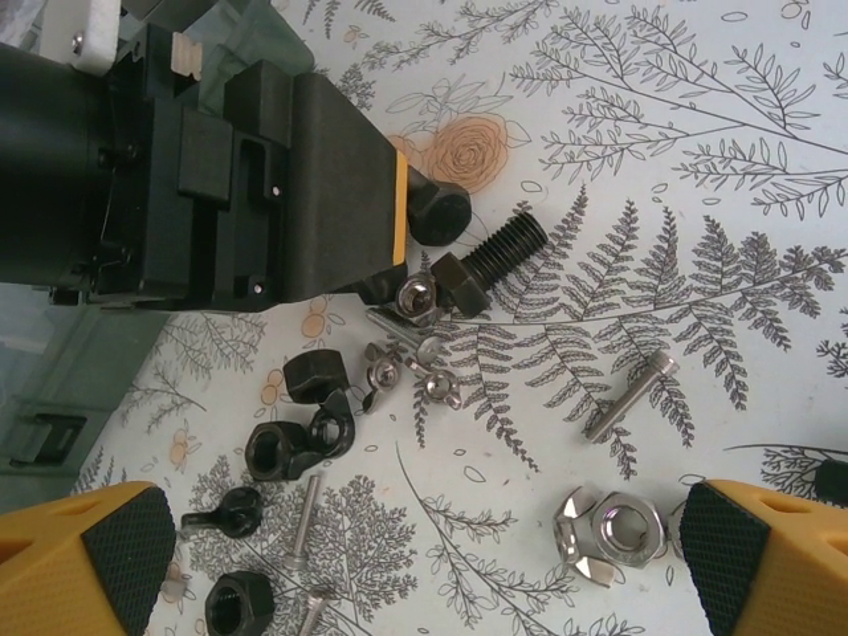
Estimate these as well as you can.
The vertical direction in the picture that takes the silvery nut at x=614, y=530 to the silvery screw at x=630, y=396 is up.
With the camera unmoved, the horizontal direction the silvery nut at x=614, y=530 must move in to be centred is left.
In image terms, to be aligned with the gripper, the silvery screw at x=630, y=396 must travel to the left.
